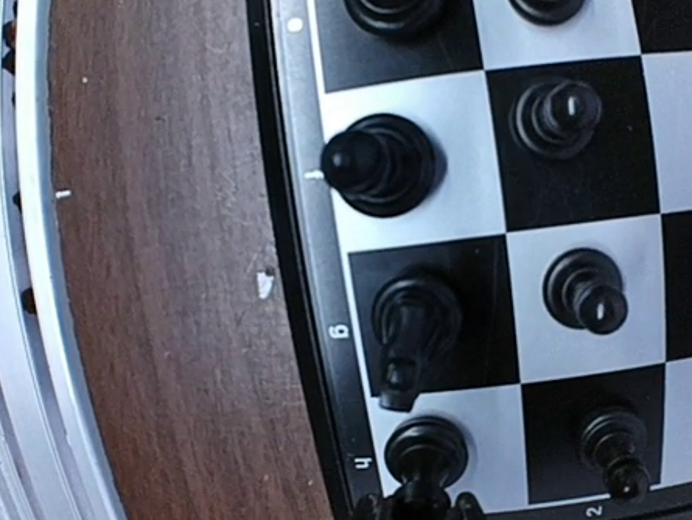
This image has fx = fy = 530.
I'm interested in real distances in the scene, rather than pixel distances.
Q1. Tell me the distance between the spot at (x=145, y=42) and the spot at (x=566, y=39). Write numbers in words.
A1. Ten centimetres.

Q2. Estimate the camera's range to the spot at (x=649, y=361). Write numbers in words.
A2. Ten centimetres.

Q3. Between the spot at (x=566, y=19) and the spot at (x=47, y=267), which is further from where the shot was taken?
A3. The spot at (x=47, y=267).

Q4. Is the spot at (x=145, y=42) more than 8.5 centimetres from where the picture was taken? Return a boolean.
A4. True

Q5. What is the depth value of the spot at (x=92, y=148)? Write numbers in words.
A5. Fourteen centimetres.

Q6. camera to the spot at (x=566, y=39) distance pls
Write numbers in words.
A6. Nine centimetres.

Q7. Along the viewing direction, how far away is the spot at (x=490, y=13)? Write numbers in words.
A7. Nine centimetres.

Q8. How far apart are the spot at (x=649, y=361) and the spot at (x=92, y=148) in real space, point to point? Write numbers in words.
A8. Fifteen centimetres.

